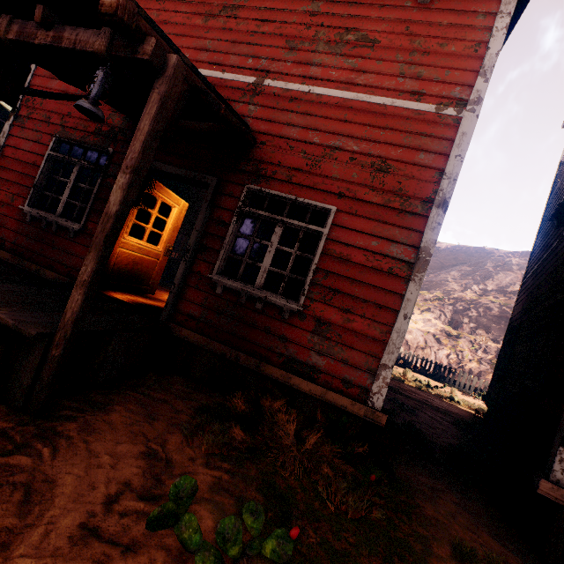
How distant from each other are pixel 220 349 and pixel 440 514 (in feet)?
10.2

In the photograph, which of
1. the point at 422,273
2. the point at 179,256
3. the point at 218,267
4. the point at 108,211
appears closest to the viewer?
the point at 108,211

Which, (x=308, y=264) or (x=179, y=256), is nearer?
(x=308, y=264)

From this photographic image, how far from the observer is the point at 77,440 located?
7.33 ft

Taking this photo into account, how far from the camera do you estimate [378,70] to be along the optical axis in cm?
404

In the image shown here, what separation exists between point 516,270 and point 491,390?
3770cm

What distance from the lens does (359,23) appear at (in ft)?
13.8

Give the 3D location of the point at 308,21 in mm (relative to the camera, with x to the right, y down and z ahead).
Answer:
(418, -4054, 4391)

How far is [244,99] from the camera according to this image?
4465 mm

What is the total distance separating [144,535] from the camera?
5.58 feet

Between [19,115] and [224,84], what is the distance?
4324 mm

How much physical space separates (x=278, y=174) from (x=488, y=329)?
2815 cm

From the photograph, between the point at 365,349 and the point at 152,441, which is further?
the point at 365,349

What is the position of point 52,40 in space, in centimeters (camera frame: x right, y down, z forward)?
(-211, -222, 259)

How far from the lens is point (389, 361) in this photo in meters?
3.51

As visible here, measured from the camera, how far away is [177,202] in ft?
19.5

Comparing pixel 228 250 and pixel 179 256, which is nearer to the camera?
pixel 228 250

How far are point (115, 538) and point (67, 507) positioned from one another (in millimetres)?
361

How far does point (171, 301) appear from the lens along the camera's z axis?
4.18m

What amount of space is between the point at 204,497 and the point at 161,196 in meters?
5.02

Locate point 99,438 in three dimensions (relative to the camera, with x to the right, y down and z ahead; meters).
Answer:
(-1.51, 1.29, 2.33)

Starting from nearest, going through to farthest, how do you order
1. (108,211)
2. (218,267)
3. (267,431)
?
(108,211) < (267,431) < (218,267)

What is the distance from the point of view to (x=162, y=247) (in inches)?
235
